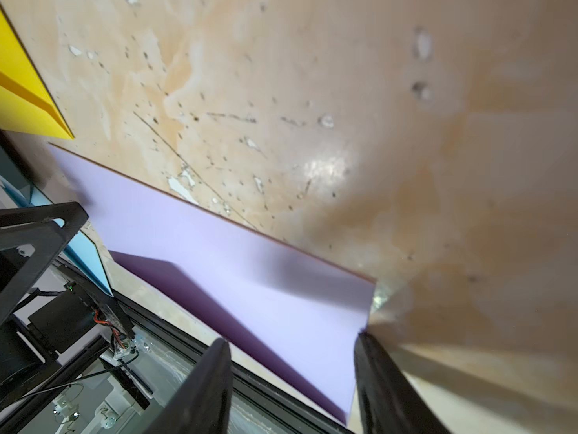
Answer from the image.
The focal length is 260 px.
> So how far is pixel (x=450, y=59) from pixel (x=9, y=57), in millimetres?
roughly 207 millimetres
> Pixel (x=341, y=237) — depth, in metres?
About 0.077 metres from the camera.
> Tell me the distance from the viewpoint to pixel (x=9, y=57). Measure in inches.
The depth is 5.4 inches.
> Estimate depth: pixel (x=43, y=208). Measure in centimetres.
The depth is 19.6 centimetres.
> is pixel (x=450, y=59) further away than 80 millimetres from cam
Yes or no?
no
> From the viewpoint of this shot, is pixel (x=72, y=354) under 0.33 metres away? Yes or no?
no
